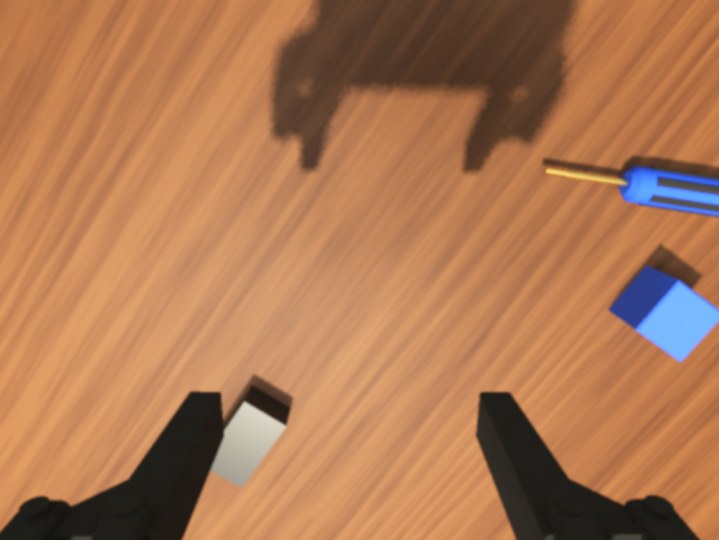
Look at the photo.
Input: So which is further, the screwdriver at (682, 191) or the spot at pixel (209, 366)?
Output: spot at pixel (209, 366)
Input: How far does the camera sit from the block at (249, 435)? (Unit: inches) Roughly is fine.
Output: 10
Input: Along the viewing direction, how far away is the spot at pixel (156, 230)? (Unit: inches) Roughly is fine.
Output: 10
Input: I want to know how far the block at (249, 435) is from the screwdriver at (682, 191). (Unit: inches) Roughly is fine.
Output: 9
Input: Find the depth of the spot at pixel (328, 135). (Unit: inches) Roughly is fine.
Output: 10
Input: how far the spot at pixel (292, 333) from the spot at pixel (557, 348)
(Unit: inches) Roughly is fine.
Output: 6
